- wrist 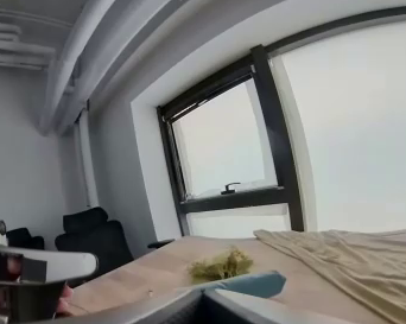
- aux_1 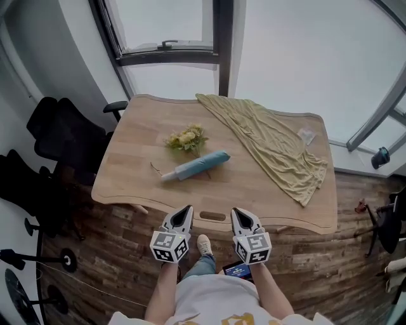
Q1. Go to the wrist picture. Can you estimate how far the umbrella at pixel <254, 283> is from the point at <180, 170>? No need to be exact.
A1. 123cm

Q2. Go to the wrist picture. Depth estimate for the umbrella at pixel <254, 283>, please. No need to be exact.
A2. 31cm

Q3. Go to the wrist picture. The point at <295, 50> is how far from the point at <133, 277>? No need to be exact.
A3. 147cm

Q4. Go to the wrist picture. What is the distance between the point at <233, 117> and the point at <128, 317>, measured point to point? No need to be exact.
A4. 127cm

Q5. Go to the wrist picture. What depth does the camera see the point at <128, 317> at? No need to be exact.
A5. 5cm

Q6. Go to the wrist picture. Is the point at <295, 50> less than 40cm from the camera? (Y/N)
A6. N

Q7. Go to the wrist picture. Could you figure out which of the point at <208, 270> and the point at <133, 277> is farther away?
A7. The point at <133, 277>

